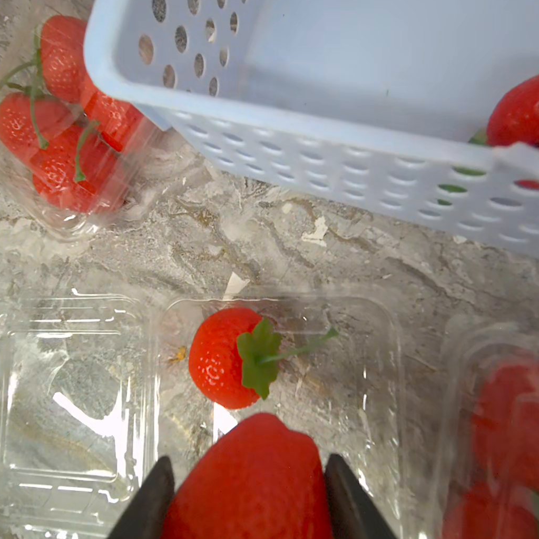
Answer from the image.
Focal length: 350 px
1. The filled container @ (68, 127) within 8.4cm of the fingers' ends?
no
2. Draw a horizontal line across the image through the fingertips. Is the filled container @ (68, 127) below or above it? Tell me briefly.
The filled container @ (68, 127) appears above the fingertips in the image.
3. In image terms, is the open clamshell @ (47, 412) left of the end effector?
yes
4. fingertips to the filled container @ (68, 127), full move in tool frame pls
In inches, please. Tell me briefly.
Go 3.6in left, 2.8in up and 4.9in forward.
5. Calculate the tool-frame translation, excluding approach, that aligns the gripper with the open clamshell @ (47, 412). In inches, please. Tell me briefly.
Move 4.7in left and 2.7in down.
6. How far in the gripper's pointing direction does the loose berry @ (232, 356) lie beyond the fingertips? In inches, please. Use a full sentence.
In the pointing direction, the distance still to close between the jaws and the loose berry @ (232, 356) is 2.1in.
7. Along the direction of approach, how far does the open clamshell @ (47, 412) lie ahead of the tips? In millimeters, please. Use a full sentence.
For the fingertips to be even with the open clamshell @ (47, 412), the arm must advance 86mm.
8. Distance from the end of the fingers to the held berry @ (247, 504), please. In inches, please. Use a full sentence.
The distance separating the held berry @ (247, 504) from the fingertips is 0.9in.
